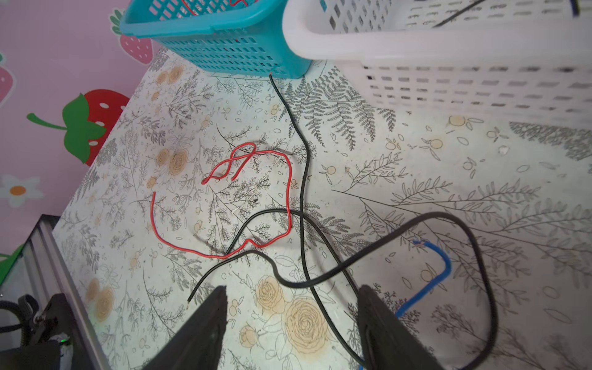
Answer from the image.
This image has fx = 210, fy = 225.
(1) Down or up in the image: which way moves the gripper away from the teal basket near column 231, row 39?
Solution: Down.
(2) in the photo, which way should the gripper shift sideways to get out of the way of the teal basket near column 231, row 39?
Solution: Right.
(3) Answer right or left: which side of the white basket near column 506, row 60 is the gripper on in the image?
Solution: Left.
(4) Would carrying the white basket near column 506, row 60 to the teal basket near column 231, row 39 move it farther from the camera or closer to the camera?
Solution: Farther.
(5) In the camera frame, which vertical direction should the end effector take to reach the white basket near column 506, row 60: down or up?
Solution: Up.
